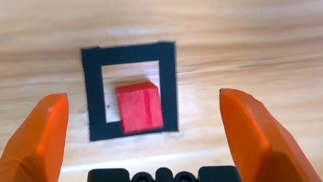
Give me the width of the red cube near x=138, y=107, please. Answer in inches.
1.6 inches.

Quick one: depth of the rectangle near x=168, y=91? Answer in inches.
12.6 inches.

